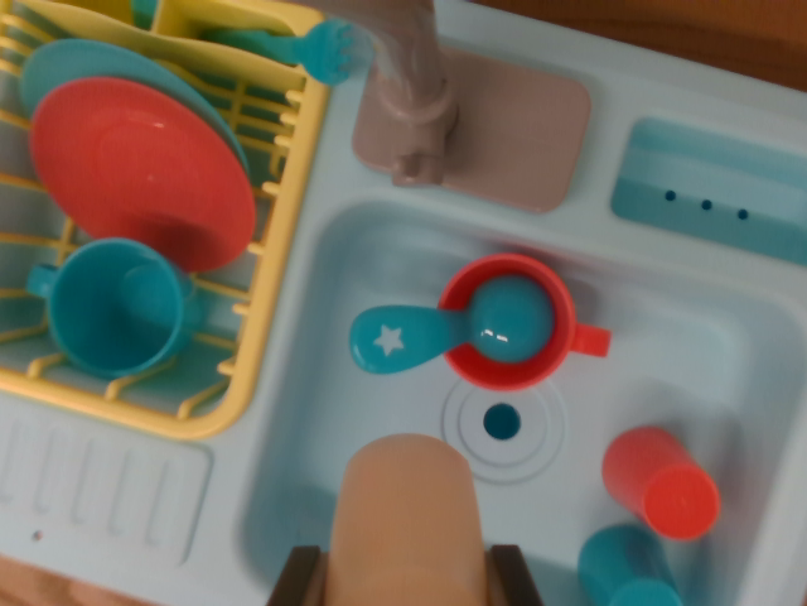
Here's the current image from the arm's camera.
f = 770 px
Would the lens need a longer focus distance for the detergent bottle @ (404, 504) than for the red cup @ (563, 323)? no
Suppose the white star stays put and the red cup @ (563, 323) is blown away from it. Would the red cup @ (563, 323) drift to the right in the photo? yes
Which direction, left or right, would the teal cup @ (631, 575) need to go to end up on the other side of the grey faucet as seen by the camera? left
